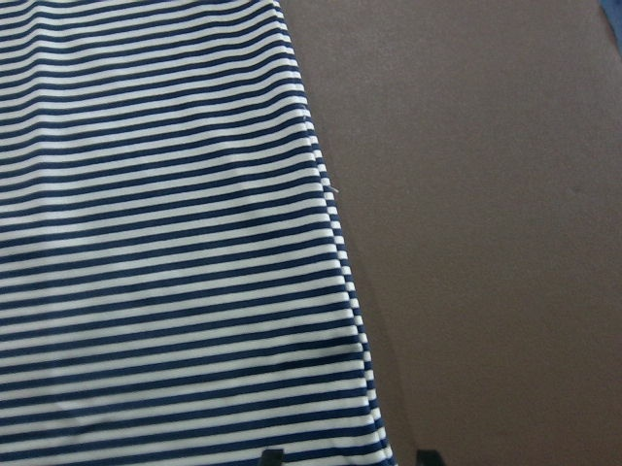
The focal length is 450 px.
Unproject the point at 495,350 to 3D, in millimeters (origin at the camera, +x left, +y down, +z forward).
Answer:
(-68, 44, 167)

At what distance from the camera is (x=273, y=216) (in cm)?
18.1

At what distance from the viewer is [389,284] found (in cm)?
17.5

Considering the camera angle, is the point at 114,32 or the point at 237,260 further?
the point at 114,32

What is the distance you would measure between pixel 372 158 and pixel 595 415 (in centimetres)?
12.6

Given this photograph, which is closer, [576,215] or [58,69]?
[576,215]

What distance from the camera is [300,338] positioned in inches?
6.64

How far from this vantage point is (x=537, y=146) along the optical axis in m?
0.186

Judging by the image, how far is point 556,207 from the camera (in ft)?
0.587

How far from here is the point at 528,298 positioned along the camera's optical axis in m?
0.171

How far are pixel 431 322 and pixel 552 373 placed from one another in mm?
46

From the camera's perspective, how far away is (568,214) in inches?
7.01

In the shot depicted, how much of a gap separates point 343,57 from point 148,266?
123mm

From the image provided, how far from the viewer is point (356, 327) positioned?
0.164 meters

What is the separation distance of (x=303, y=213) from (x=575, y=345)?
0.371ft

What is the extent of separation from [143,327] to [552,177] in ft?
0.569

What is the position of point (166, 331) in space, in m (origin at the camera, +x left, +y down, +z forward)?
(0.056, 0.039, 0.173)

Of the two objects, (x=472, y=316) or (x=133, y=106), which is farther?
(x=133, y=106)

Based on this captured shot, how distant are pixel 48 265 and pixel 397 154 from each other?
5.87 inches

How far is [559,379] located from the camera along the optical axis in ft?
0.536

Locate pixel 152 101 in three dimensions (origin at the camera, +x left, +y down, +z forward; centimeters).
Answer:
(7.0, -5.7, 19.6)
